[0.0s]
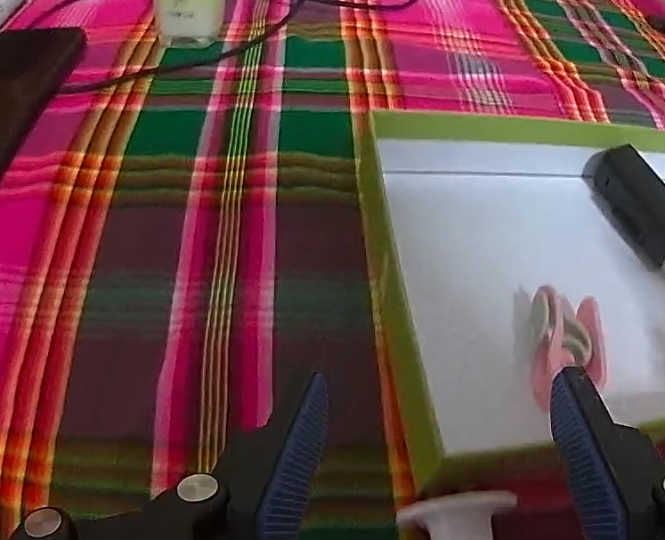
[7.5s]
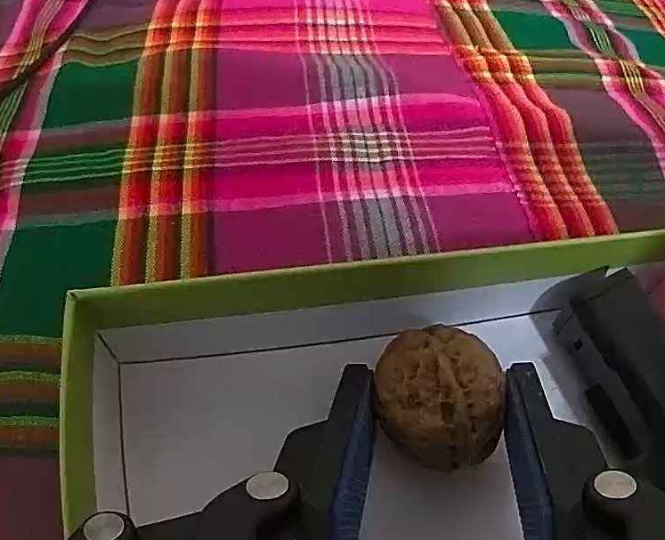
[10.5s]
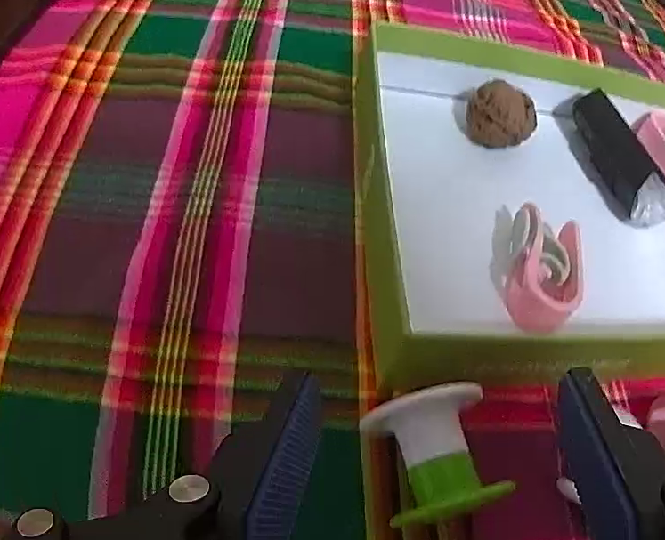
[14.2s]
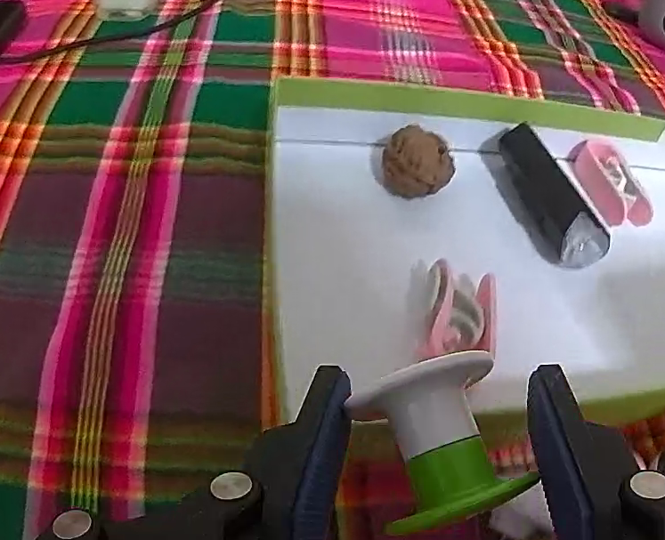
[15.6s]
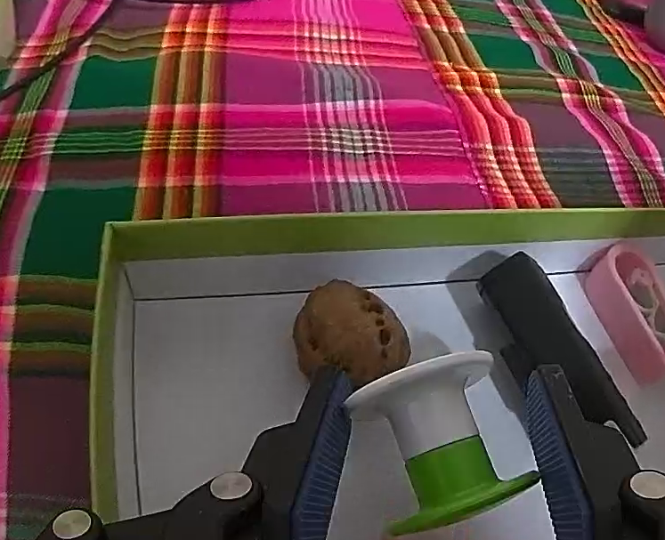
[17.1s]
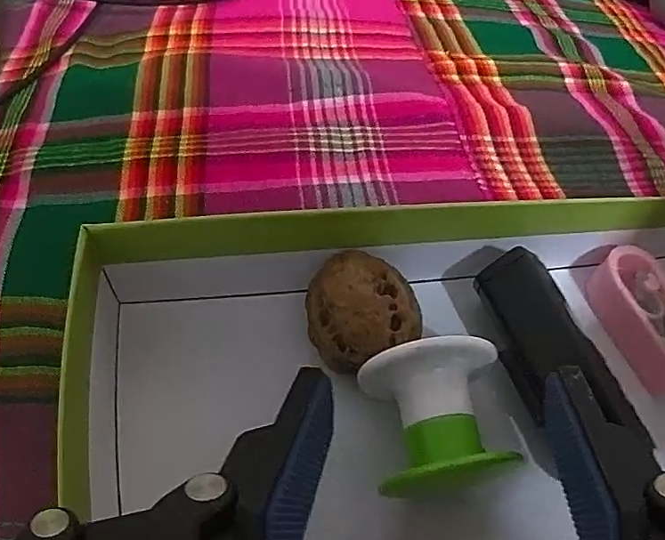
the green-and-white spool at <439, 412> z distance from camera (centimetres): 12
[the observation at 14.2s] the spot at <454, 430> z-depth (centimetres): 10
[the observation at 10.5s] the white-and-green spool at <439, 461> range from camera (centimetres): 13
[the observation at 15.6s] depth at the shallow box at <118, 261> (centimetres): 13
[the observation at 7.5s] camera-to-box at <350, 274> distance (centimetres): 11
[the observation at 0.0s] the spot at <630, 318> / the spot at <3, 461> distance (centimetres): 25
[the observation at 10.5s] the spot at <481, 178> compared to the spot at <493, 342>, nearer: spot at <493, 342>
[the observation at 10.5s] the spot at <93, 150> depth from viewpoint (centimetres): 20
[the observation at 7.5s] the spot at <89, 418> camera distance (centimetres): 10
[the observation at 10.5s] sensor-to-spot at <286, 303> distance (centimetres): 17
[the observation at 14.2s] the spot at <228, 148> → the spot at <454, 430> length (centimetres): 17
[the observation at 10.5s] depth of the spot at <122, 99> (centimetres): 22
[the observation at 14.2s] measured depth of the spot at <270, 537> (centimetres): 7
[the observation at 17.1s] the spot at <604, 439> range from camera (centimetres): 8
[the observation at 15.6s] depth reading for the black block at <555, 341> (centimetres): 14
